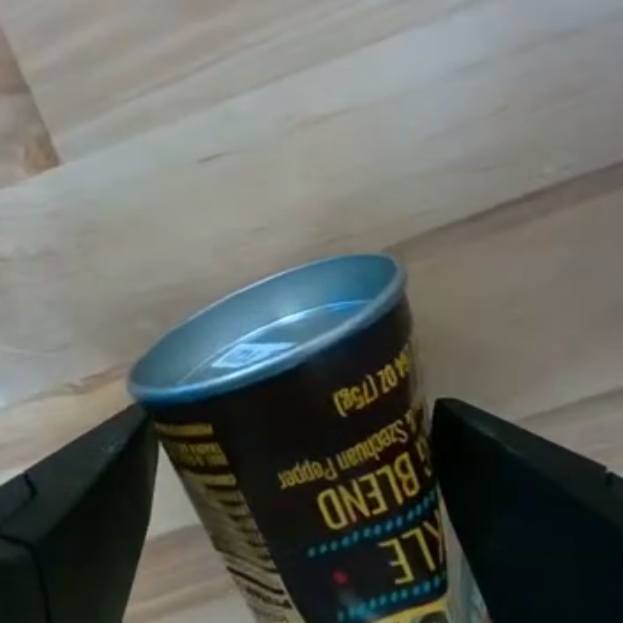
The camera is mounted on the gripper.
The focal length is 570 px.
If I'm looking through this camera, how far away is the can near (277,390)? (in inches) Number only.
3.2

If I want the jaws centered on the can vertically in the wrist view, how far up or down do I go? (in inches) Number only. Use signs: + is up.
0.7

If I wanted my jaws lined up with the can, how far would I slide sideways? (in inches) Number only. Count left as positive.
0.2

